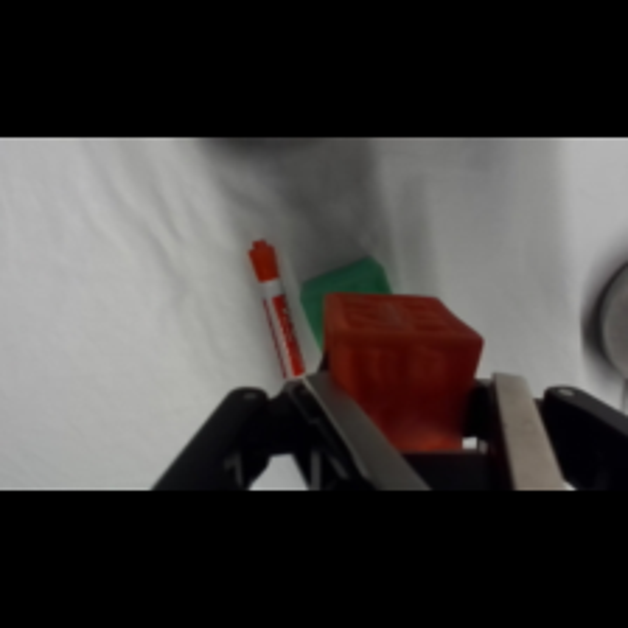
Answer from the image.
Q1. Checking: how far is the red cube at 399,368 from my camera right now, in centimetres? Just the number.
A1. 11.3

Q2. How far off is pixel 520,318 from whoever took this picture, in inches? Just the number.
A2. 10.3

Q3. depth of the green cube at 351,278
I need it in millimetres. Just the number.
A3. 213

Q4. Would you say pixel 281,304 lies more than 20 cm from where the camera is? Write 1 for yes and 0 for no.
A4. 1

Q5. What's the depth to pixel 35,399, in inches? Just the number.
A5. 11.2

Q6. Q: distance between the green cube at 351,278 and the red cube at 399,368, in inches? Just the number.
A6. 4.3

